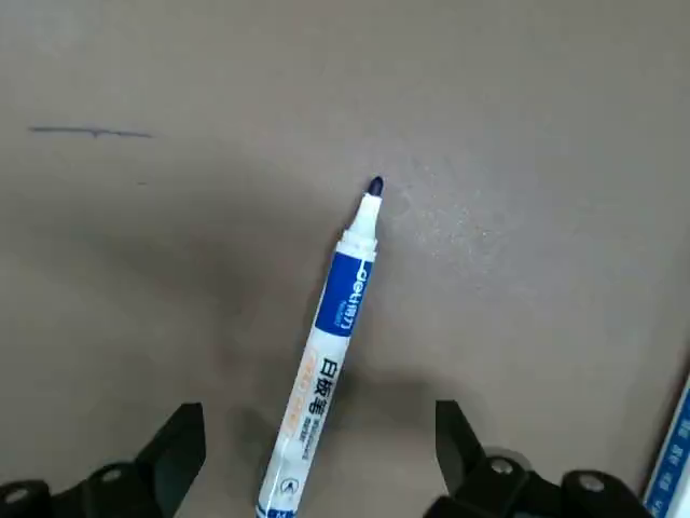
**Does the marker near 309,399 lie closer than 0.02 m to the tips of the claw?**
yep

